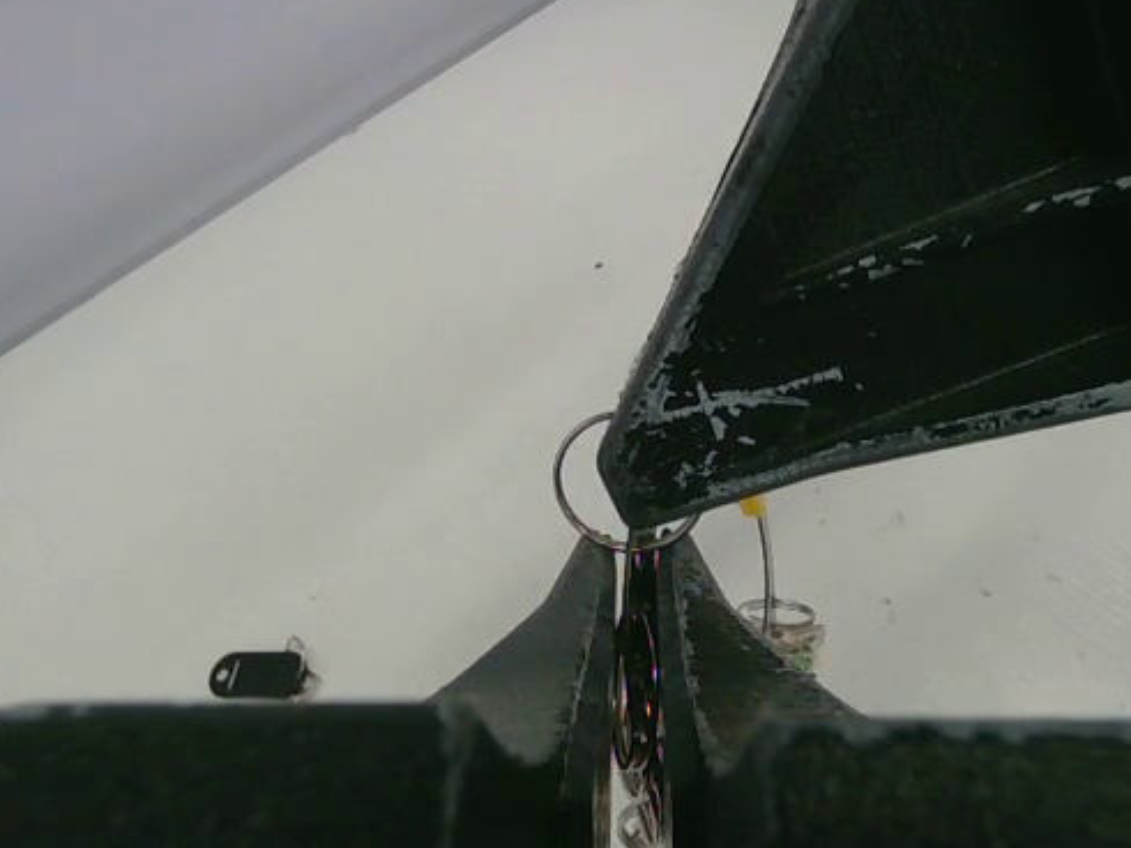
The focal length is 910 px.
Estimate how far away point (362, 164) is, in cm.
60.8
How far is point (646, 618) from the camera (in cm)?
10.9
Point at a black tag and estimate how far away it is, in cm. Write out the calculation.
Location: (261, 674)
Edge pixels: (211, 688), (309, 664)
Apparent span = sqrt((309 - 211)^2 + (688 - 664)^2) = 101 px
Real span ≈ 4.7 cm
Distance from the camera = focal length * real span / apparent span = 910 * 4.7 / 101 = 42.3 cm
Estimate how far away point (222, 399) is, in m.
0.509
